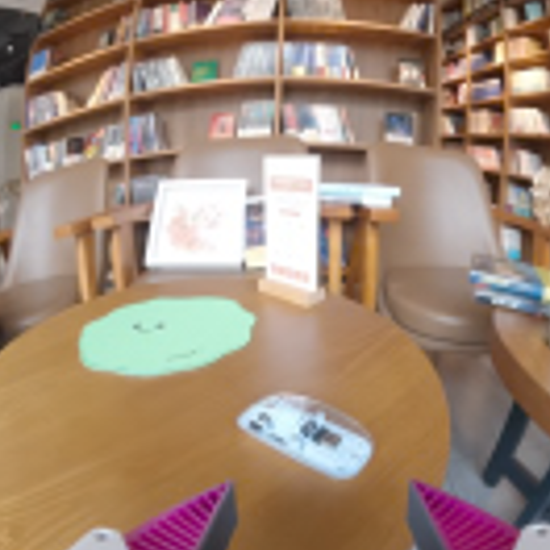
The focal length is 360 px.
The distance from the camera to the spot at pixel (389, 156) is 44 in.
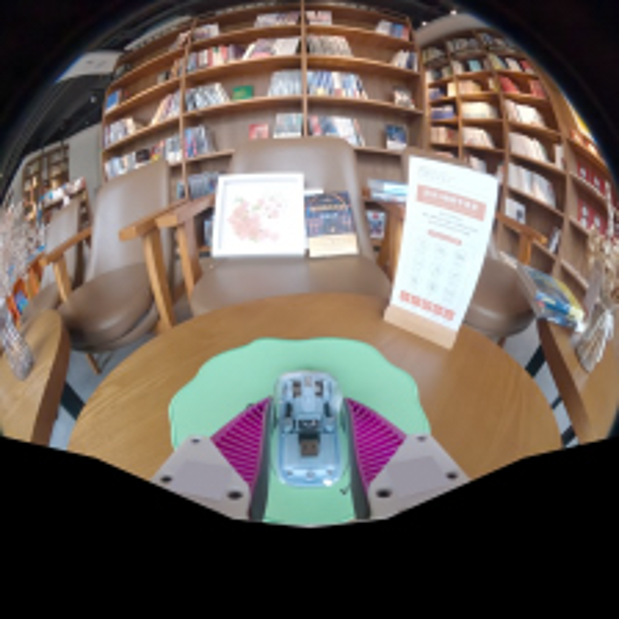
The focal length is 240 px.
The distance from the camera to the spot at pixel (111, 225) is 28 in.
